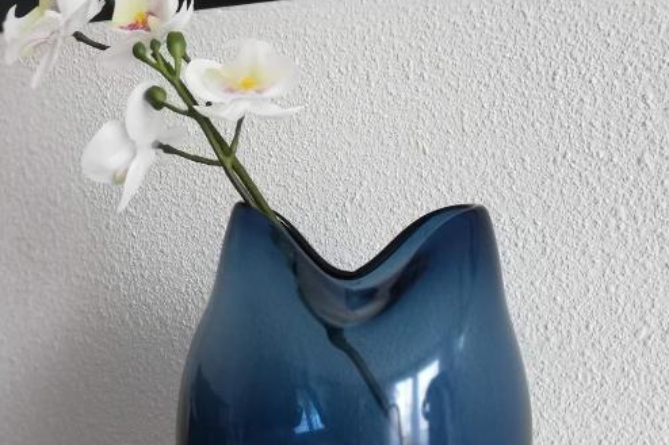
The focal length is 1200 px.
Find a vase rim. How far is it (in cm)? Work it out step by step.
Position in the image: (377, 257)
Endpoints: (233, 211), (485, 214)
Apparent size = sqrt((485 - 233)^2 + (214 - 211)^2) = 252 px
True size: about 14.0 cm
Depth = focal length * true size / apparent size = 1200 * 14.0 / 252 = 66.7 cm
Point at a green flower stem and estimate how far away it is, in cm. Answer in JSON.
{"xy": [206, 127], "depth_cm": 64.5}
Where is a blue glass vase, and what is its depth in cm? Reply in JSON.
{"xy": [356, 415], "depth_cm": 60.4}
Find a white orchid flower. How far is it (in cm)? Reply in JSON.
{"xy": [52, 18], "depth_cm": 63.2}
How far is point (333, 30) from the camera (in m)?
0.849
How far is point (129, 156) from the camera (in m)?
0.623
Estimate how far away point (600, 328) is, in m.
0.733
